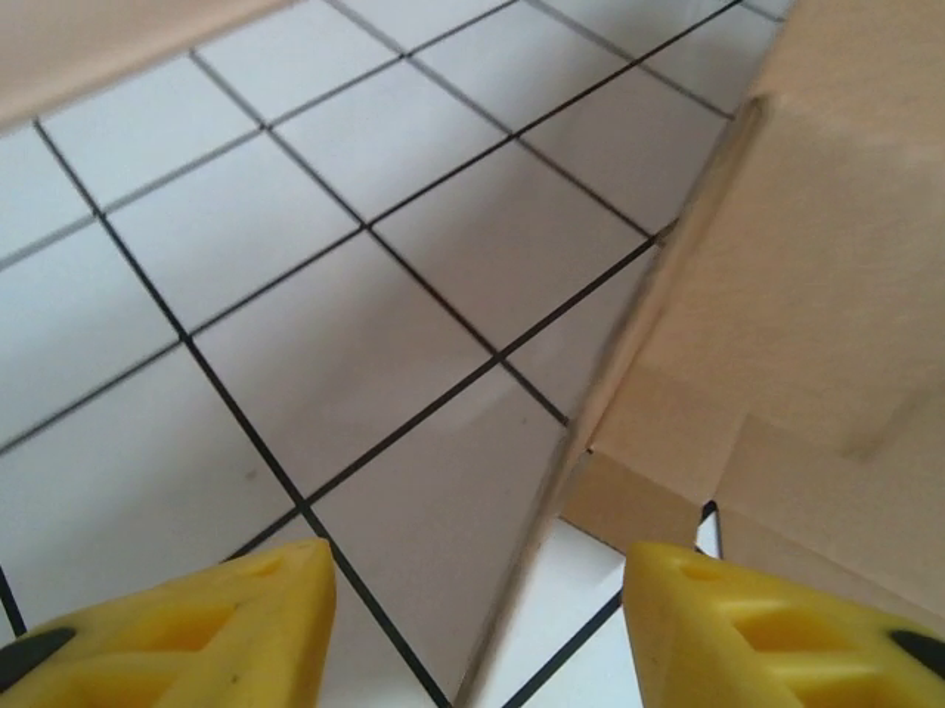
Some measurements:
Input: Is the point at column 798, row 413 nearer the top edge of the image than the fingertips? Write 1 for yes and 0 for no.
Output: 1.
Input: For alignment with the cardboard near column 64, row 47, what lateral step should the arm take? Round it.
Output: Estimate: 25 centimeters to the left.
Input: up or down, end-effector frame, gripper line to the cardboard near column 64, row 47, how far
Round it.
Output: The cardboard near column 64, row 47 is 8 centimeters up.
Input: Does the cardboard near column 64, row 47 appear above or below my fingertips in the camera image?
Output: In the camera image, the cardboard near column 64, row 47 is above the fingertips.
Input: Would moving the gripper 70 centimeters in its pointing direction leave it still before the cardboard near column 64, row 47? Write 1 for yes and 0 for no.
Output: 0
